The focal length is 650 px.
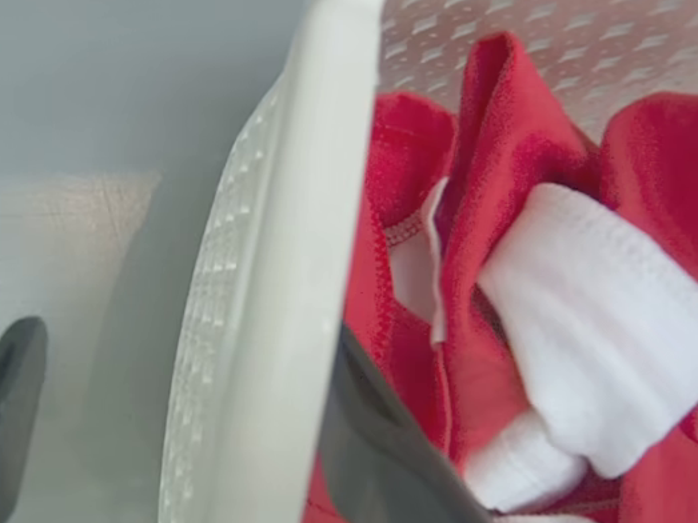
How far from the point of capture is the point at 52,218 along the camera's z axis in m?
0.198

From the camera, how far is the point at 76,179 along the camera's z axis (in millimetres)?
202

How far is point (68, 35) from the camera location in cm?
20.6

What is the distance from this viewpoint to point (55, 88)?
202 millimetres

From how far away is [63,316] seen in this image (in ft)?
0.635

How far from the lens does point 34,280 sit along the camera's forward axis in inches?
7.56

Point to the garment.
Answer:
[601, 342]

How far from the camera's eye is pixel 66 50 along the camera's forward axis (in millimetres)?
205
